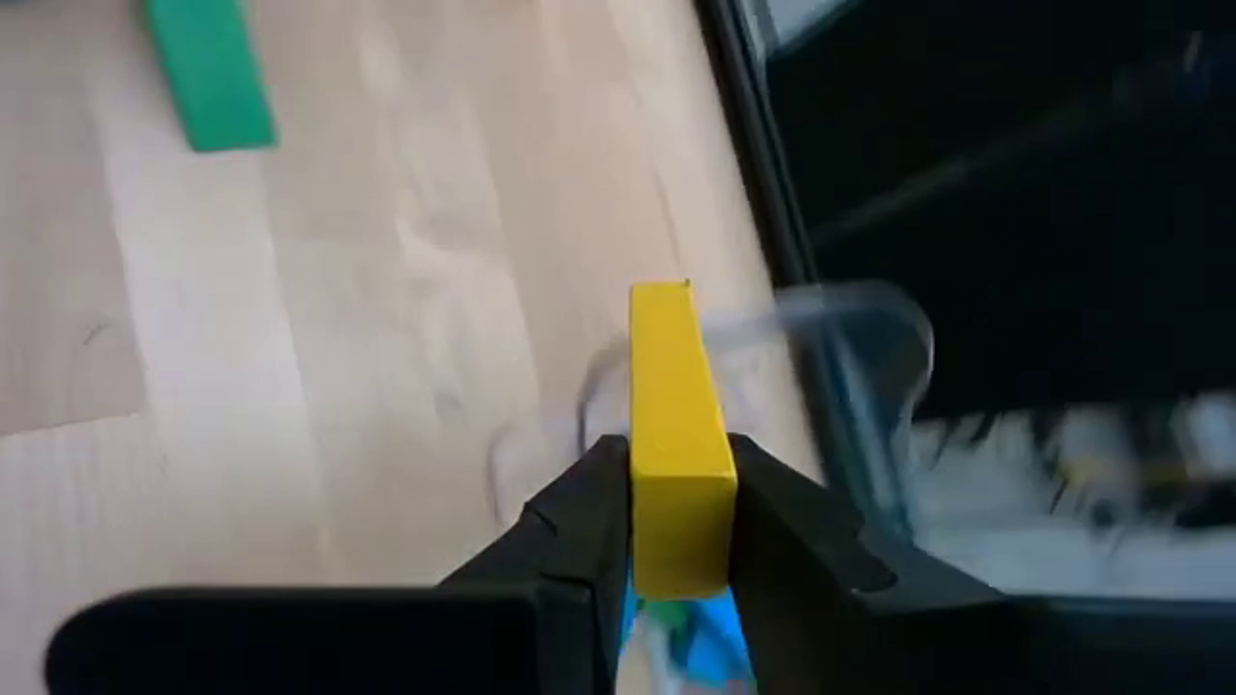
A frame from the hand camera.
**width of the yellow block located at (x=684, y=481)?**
14 mm

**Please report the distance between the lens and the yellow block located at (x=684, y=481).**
87 mm

